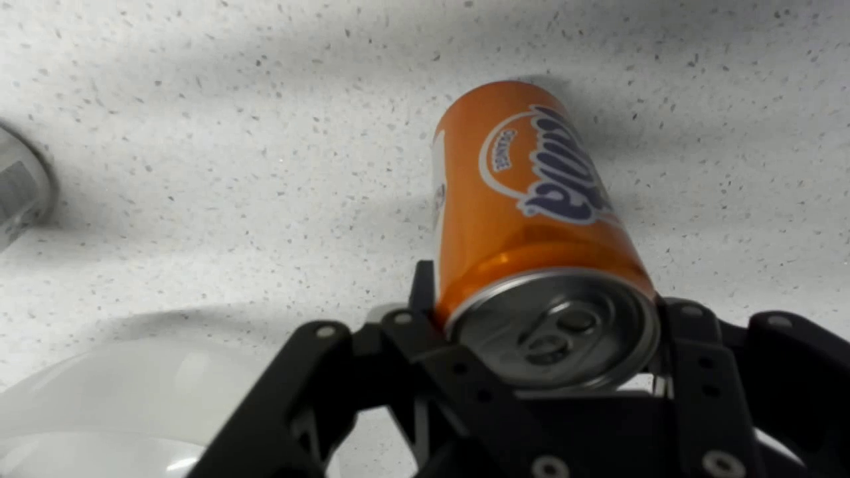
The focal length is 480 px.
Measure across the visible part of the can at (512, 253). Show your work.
True size: about 5.5 cm
Edges: (436, 291), (610, 205)
Apparent size = sqrt((610 - 436)^2 + (291 - 205)^2) = 194 px
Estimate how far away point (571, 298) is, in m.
0.12
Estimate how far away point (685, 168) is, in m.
0.23
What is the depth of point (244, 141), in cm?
21.6
